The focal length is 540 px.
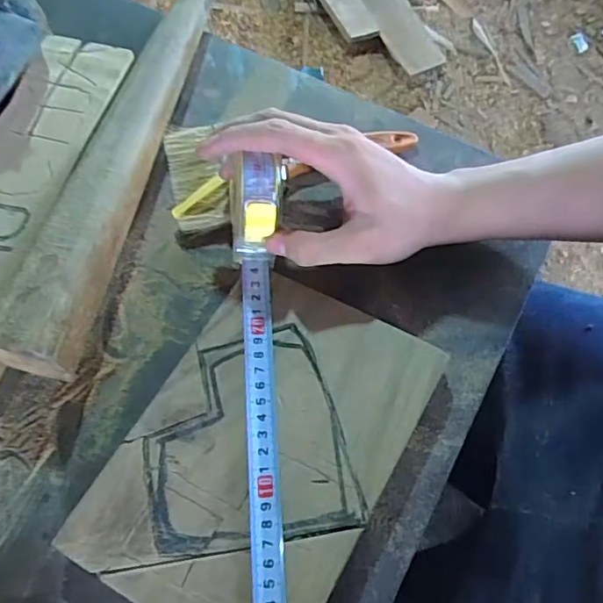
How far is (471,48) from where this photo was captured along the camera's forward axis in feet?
5.236

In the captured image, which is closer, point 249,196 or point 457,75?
point 249,196

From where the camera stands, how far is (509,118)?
1.497 meters

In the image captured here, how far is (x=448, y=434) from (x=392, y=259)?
0.387 feet

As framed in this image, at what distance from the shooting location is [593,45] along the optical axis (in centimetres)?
160.2

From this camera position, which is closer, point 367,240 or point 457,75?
point 367,240

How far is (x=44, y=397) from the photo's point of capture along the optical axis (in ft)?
1.122

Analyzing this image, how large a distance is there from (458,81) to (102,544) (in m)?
1.556

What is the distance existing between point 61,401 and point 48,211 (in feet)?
0.403

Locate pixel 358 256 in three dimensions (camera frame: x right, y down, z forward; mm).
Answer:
(36, -28, 339)

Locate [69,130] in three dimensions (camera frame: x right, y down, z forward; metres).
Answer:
(-0.165, -0.121, 0.395)

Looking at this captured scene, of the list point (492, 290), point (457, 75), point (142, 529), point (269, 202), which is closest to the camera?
point (142, 529)

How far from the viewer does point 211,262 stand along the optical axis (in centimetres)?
38.9

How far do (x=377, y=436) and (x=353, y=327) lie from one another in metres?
0.071

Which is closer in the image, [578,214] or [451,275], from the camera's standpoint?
[578,214]

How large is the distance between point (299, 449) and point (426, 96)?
142.0 centimetres

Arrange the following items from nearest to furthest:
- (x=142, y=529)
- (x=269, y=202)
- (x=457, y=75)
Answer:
1. (x=142, y=529)
2. (x=269, y=202)
3. (x=457, y=75)

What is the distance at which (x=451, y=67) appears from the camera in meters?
1.548

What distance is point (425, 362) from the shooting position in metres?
0.332

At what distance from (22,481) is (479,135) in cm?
142.8

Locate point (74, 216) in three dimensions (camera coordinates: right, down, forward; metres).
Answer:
(-0.146, -0.054, 0.352)

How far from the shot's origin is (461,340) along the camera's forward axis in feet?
1.191

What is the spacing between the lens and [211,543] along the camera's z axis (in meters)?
0.283
